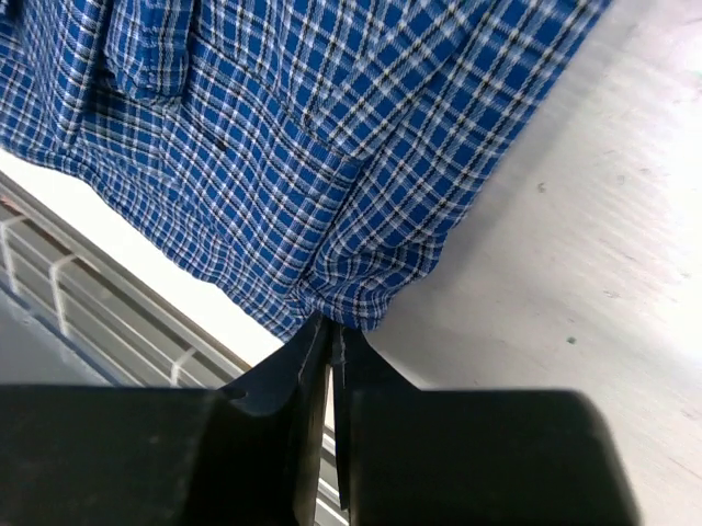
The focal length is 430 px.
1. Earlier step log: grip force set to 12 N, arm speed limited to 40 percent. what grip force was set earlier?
12 N
2. I'd like the distance from the camera to the checked cloth at pixel (330,164). I need it in cm. Roughly is fine.
11
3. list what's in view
blue checked garment, black gripper jaws, pale surface, white wire rack
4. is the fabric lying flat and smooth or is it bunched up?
It's bunched and creased, especially near the gripper tips.
5. I'd like to know which is nearer the camera: the spot at (395,327) or the spot at (275,176).
spot at (275,176)
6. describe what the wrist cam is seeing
Black gripper jaws are at the edge of a blue and white checked garment on a pale, marked surface, with a white wire rack at the lower left.
